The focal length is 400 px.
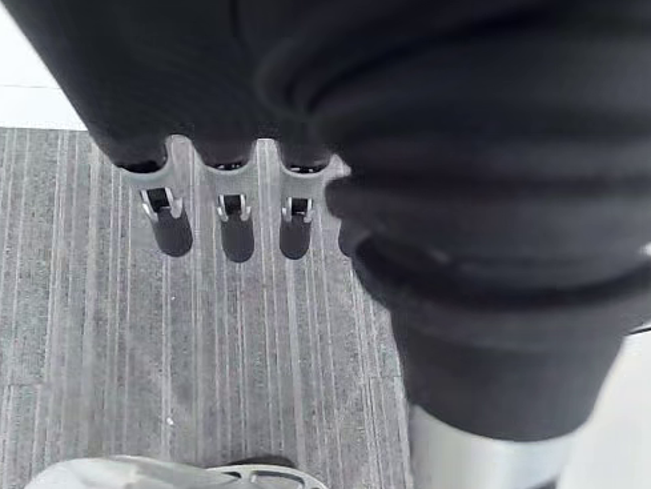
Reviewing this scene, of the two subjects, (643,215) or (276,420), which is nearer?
(643,215)

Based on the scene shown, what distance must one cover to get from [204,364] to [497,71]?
56.0 centimetres

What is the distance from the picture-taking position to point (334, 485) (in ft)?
1.777

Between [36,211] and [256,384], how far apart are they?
1.313 feet

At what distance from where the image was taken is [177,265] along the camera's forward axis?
56.5 cm

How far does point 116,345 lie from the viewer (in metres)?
0.527

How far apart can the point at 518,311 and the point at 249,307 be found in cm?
53.4

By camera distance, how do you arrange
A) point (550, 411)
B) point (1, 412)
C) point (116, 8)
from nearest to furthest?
point (116, 8) < point (550, 411) < point (1, 412)

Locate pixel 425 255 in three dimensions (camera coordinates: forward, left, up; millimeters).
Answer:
(63, -15, -2)

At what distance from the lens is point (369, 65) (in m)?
0.053

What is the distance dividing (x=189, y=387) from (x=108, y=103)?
1.735 feet

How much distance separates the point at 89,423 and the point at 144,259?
227 mm

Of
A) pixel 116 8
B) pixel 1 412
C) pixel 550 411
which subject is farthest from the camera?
pixel 1 412

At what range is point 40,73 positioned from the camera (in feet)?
1.892

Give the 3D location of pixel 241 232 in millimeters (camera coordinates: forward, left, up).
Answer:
(243, 50, 7)

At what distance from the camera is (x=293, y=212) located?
0.168 meters

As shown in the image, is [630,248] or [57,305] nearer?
[630,248]

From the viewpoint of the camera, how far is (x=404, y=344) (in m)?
0.076

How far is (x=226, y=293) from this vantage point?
56.9 cm

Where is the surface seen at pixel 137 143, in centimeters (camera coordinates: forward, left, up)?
(8.6, 4.0, 2.1)

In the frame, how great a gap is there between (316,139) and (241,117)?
14 mm

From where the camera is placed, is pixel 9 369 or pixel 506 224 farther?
pixel 9 369

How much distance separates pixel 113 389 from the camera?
513 millimetres
